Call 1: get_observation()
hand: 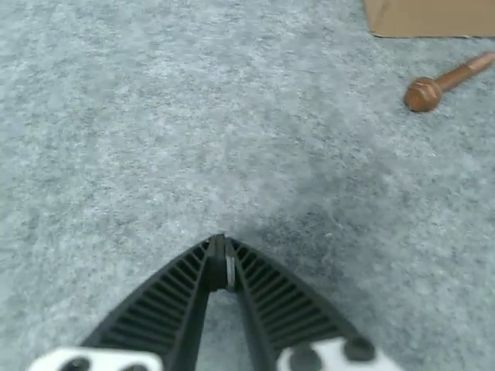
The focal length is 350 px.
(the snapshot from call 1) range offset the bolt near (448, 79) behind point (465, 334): 4.5 cm.
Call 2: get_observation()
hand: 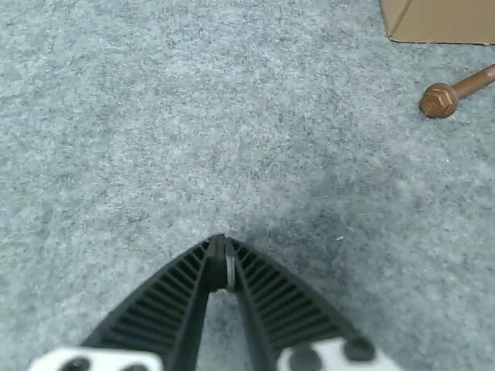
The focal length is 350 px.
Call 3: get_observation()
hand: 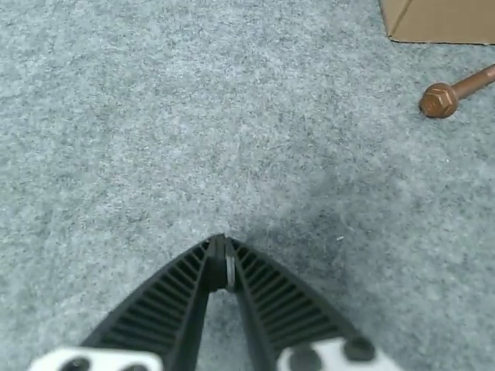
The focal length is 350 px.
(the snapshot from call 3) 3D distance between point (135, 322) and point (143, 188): 9.9 cm.
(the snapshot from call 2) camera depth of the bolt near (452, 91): 19.1 cm.
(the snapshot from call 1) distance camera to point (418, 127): 20.1 cm.
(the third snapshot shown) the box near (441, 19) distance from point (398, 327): 18.7 cm.
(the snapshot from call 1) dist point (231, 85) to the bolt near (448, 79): 12.6 cm.
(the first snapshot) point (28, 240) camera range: 16.3 cm.
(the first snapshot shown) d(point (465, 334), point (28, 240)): 20.4 cm.
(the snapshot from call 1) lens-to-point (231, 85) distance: 20.6 cm.
